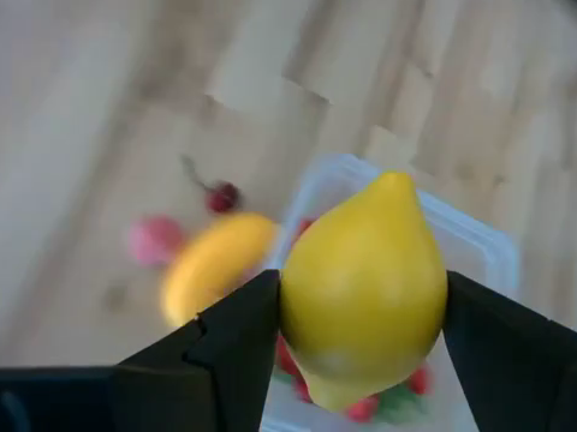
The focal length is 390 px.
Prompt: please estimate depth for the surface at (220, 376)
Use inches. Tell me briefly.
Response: The distance between the lens and the surface at (220, 376) is 2.5 in.

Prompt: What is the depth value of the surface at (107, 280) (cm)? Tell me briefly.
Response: The distance between the lens and the surface at (107, 280) is 25.7 cm.

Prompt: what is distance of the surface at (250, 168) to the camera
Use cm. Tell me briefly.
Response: Relative to the camera, the surface at (250, 168) sits at a depth of 29.4 cm.

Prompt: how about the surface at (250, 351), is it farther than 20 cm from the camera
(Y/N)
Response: N.

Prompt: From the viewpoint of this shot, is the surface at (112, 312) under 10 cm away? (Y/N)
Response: N.

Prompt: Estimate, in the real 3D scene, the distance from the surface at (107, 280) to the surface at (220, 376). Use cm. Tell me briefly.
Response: The 3D distance between the surface at (107, 280) and the surface at (220, 376) comes to 22.0 cm.

